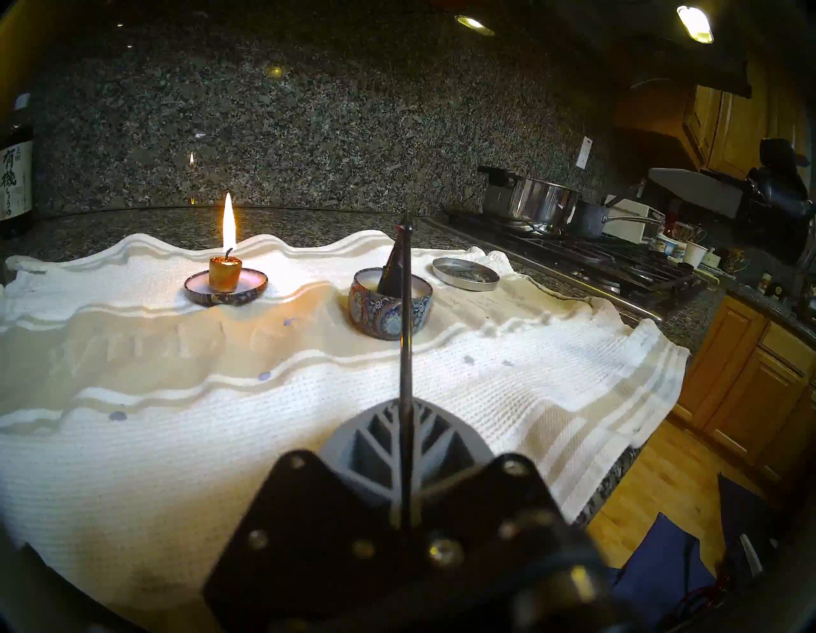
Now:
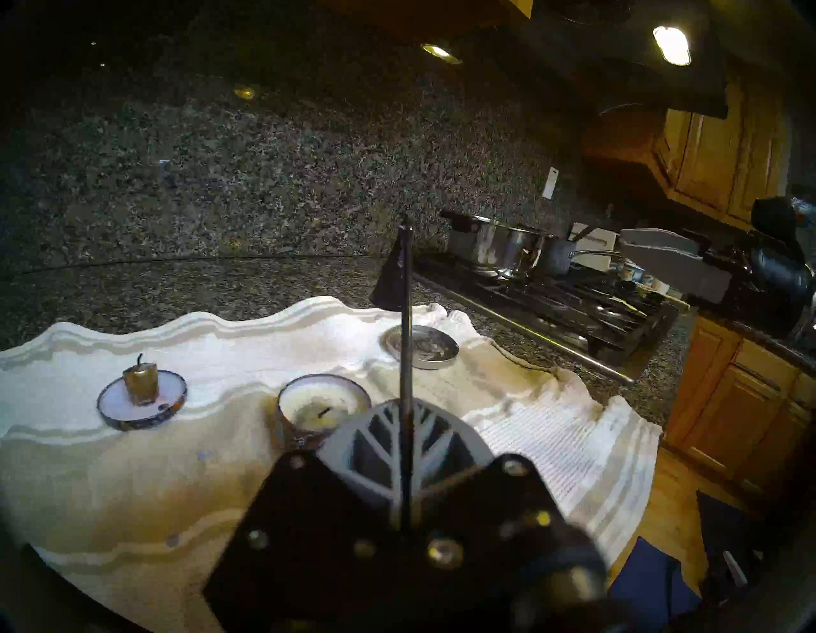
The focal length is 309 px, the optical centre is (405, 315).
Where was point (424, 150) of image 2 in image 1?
[461, 112]
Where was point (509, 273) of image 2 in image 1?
[544, 229]
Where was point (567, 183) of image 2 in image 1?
[600, 155]
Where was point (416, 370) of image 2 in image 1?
[460, 290]
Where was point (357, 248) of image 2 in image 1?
[396, 205]
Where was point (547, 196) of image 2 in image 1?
[581, 165]
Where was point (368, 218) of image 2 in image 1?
[407, 177]
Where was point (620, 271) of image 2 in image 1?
[652, 244]
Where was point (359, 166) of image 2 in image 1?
[400, 125]
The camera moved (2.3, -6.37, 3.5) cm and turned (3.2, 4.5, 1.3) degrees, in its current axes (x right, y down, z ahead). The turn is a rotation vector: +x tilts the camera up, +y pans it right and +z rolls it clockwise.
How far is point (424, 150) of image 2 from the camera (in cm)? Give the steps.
Match in image 1: (461, 112)
Lens distortion: too large to triangulate
Estimated depth ≈ 69.2 cm
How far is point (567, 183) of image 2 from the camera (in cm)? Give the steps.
Match in image 1: (600, 155)
Lens distortion: too large to triangulate
Estimated depth ≈ 118.5 cm
